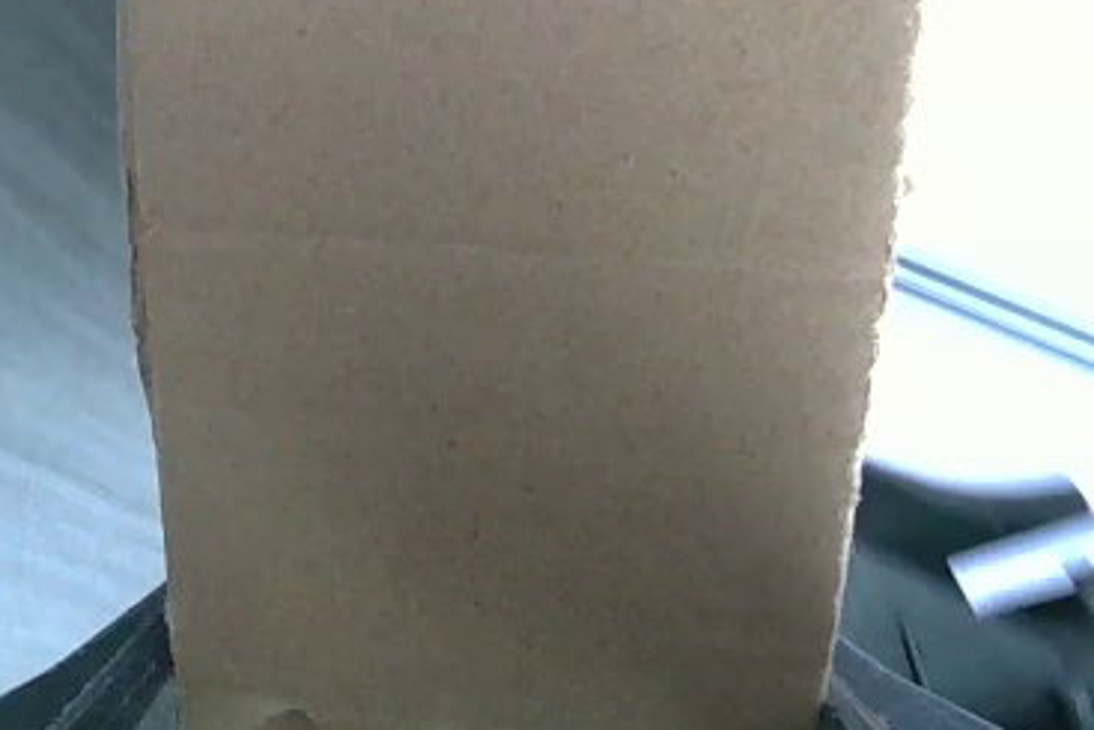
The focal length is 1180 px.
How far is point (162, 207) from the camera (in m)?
0.085
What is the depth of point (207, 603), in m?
0.097
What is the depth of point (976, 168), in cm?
87.8
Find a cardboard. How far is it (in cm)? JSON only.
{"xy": [520, 16], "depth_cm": 7.9}
